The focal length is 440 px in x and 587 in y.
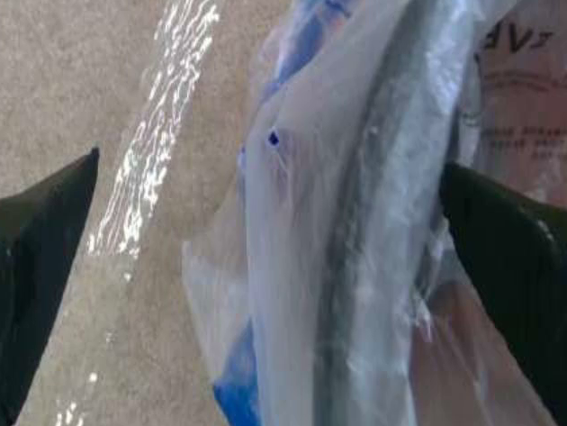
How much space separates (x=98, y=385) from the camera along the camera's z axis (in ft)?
1.209

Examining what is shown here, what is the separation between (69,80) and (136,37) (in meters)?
0.061

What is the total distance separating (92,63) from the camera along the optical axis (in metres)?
0.335

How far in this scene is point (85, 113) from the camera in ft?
1.113

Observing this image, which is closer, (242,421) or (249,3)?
(242,421)

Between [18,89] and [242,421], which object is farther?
[18,89]

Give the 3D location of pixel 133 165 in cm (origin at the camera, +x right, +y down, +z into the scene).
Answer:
(-12.4, -3.0, 35.0)

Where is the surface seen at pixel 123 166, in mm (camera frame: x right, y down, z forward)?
(-132, -29, 349)

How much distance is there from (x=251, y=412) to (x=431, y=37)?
12.7 centimetres

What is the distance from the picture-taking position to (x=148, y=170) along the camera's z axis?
1.157 feet

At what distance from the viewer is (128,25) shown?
0.334 metres

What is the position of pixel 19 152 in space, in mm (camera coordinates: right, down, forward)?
(-217, -37, 335)

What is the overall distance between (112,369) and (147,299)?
56 millimetres

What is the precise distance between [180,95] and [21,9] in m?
0.137

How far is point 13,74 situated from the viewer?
32.6 cm

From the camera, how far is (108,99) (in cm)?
34.0

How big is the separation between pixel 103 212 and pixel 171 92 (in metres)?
0.094

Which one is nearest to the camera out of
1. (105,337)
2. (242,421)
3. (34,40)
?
(242,421)

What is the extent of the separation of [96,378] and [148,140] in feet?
0.529

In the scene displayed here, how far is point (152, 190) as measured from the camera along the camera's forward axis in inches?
13.99

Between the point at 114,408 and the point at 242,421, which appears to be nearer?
the point at 242,421

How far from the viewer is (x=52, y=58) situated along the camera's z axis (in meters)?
0.330

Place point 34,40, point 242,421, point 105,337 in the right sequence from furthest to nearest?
point 105,337 > point 34,40 > point 242,421
